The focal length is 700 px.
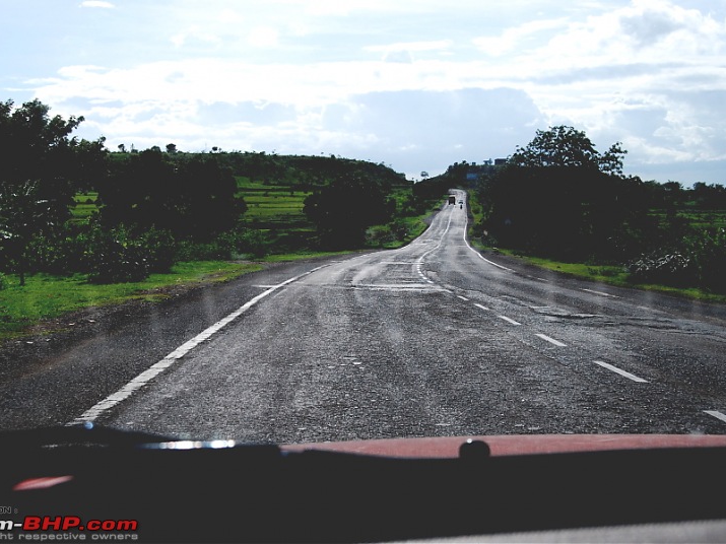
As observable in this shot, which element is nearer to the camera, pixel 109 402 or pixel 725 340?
pixel 109 402

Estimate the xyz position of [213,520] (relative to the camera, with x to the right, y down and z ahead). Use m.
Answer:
(-0.43, 0.72, 2.02)

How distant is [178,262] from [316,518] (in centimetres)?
3366

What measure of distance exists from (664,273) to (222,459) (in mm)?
25736

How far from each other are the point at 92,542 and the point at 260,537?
1.56 ft

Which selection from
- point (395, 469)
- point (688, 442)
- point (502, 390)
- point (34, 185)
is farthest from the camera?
point (34, 185)

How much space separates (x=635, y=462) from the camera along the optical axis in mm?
2525

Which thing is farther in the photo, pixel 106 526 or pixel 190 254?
pixel 190 254

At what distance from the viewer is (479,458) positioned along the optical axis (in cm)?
243

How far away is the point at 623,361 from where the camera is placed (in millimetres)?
8811

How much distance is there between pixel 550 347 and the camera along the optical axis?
9.87 metres

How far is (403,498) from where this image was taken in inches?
87.0

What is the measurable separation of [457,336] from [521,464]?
851 cm

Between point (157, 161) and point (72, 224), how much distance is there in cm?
2659

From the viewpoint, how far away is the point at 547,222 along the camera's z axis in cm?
5417

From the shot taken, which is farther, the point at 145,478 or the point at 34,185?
the point at 34,185

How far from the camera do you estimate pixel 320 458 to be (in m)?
2.37

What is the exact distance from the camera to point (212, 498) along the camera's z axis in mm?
2090

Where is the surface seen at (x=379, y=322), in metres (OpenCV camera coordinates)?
(0.29, 0.89, 12.48)

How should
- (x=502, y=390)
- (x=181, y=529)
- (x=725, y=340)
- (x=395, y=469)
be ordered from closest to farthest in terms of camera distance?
(x=181, y=529)
(x=395, y=469)
(x=502, y=390)
(x=725, y=340)

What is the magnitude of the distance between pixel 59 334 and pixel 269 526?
9878 millimetres

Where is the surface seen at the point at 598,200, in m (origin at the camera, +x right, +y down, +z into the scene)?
(16.45, -5.00, 49.39)

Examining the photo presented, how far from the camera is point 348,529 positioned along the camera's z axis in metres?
2.04
